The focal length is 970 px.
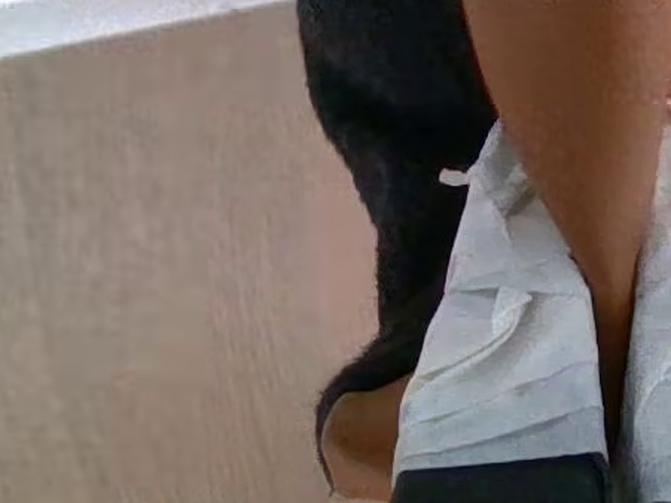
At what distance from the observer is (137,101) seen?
338mm

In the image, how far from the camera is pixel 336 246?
41.8 centimetres

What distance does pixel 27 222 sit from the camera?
330 millimetres

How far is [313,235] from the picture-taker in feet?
1.336

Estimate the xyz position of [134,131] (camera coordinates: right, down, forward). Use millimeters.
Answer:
(-66, -41, 341)

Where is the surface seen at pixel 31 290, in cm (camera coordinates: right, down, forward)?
(-9.7, 1.2, 34.1)

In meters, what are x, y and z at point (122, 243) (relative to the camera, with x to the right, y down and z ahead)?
(-0.072, -0.004, 0.354)

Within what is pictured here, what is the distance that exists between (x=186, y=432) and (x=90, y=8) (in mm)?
203

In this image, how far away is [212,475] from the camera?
0.420 metres

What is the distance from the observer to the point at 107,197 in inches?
13.55

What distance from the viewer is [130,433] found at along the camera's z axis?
38.6cm

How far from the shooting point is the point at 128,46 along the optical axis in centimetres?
32.8

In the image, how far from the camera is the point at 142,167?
34.8 cm
